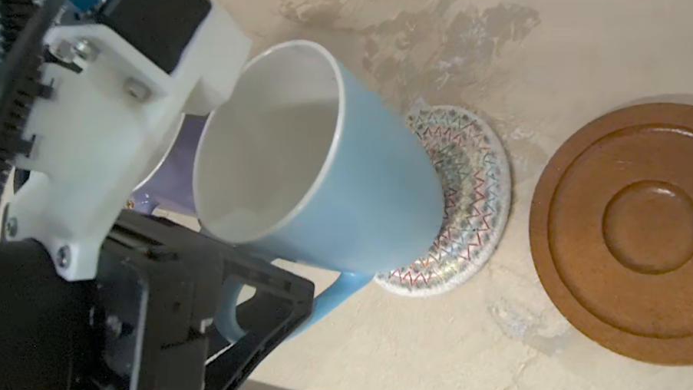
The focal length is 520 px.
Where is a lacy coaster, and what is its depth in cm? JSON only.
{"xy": [469, 209], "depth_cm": 28.3}
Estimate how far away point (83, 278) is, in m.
0.144
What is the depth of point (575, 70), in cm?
28.4
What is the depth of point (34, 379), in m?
0.131
